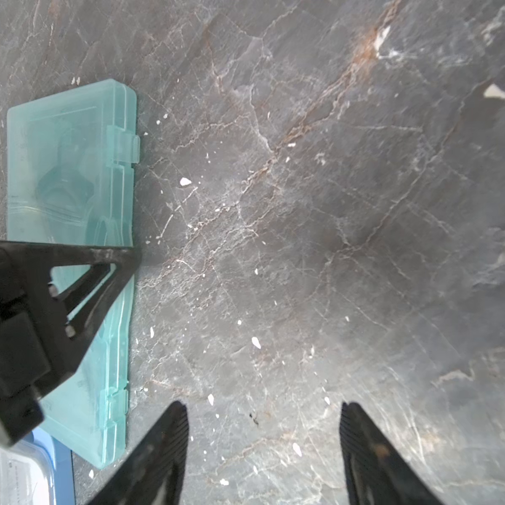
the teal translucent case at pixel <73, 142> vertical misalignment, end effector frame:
up by 0.06 metres
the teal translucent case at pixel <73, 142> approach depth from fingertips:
0.17 metres
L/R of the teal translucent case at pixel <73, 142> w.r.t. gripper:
left
